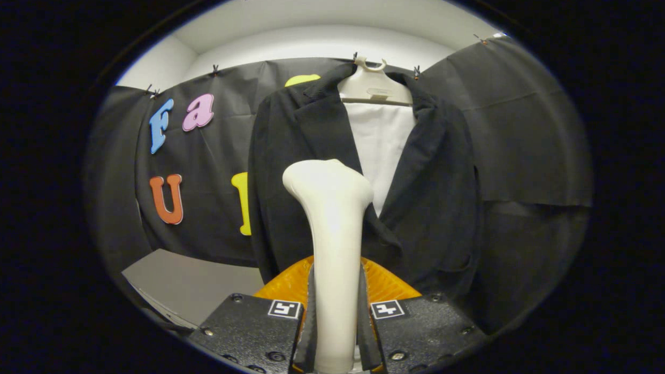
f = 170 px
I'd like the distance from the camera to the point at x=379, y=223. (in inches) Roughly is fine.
9

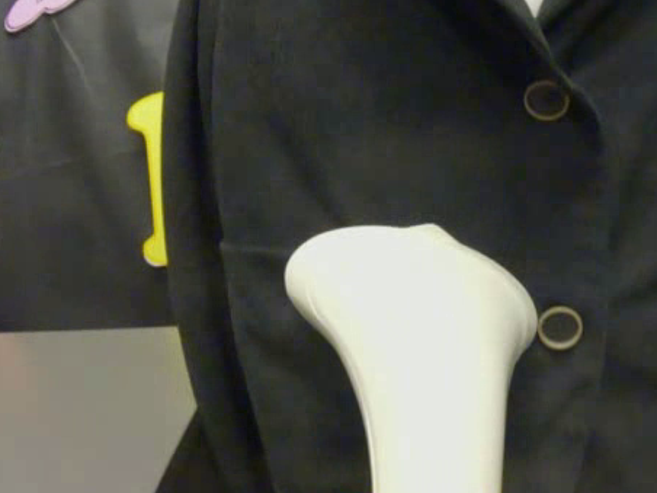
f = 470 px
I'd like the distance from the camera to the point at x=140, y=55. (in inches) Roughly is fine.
27

